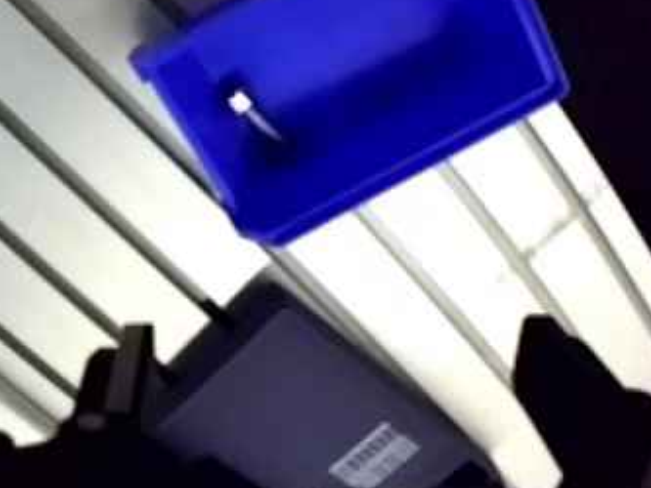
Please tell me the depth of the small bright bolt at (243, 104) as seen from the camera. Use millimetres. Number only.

362

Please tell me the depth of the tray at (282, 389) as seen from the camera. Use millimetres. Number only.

436

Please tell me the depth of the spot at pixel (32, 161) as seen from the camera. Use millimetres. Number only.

367

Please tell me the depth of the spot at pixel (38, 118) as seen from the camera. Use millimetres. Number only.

359

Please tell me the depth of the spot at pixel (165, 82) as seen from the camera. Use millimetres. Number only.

329

